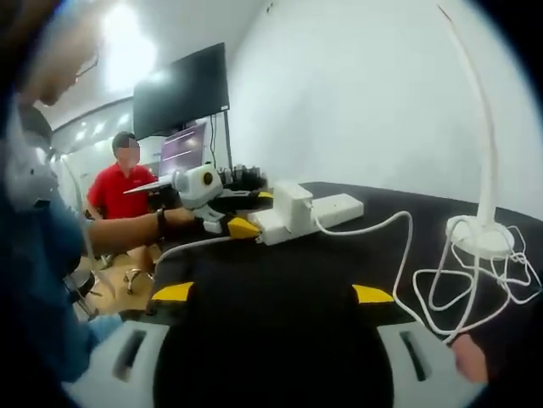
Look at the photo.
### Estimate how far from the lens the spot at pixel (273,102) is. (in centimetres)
117.4

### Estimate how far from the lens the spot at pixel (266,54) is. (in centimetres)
107.7

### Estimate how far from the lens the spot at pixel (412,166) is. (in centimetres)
45.4

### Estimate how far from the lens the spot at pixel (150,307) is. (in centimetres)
6.8

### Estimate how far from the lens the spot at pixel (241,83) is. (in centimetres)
168.6

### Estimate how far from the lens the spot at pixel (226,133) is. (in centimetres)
244.1

